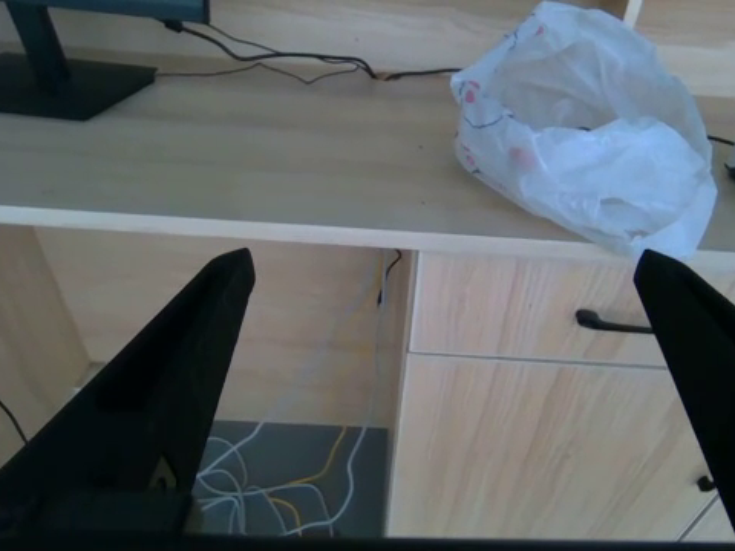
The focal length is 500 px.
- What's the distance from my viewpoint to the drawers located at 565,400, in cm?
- 56.1 centimetres
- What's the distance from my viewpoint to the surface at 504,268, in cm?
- 45.8 centimetres
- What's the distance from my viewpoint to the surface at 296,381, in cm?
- 131.7 centimetres
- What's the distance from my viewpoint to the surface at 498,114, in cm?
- 41.0 centimetres
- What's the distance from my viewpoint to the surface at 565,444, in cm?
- 61.1 centimetres
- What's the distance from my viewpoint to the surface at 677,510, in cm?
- 68.7 centimetres
